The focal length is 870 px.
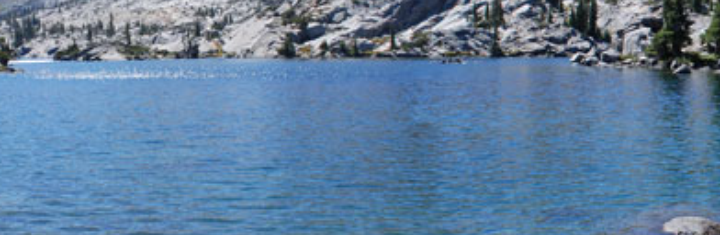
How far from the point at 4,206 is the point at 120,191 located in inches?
144

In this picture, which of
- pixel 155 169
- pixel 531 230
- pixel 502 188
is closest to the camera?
pixel 531 230

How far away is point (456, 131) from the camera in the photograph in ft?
161

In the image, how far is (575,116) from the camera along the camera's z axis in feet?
186

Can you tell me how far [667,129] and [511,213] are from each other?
82.3 ft

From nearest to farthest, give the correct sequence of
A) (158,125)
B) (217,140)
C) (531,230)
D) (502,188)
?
(531,230) < (502,188) < (217,140) < (158,125)

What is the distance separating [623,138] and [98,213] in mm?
26942

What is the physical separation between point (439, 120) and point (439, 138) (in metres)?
10.7

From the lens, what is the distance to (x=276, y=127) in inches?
2088

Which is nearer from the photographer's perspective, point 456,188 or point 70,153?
point 456,188

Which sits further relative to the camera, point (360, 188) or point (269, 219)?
point (360, 188)

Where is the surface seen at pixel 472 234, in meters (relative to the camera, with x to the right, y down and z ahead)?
(3.04, 3.08, 22.94)

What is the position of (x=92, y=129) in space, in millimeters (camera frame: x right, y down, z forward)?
(-15520, 645, 53537)

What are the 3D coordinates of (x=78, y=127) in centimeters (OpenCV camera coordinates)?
(-1677, 55, 5490)

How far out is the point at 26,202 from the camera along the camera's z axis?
29.0 m

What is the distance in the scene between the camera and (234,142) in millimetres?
45156

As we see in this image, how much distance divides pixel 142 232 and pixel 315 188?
25.8ft

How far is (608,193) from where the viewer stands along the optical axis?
28.4 meters

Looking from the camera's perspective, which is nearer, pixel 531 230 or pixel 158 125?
pixel 531 230

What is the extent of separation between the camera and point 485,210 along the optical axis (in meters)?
26.1

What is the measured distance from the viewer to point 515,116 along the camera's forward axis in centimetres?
5785

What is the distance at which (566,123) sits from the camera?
51.8 meters

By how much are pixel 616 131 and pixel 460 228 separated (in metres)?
26.0
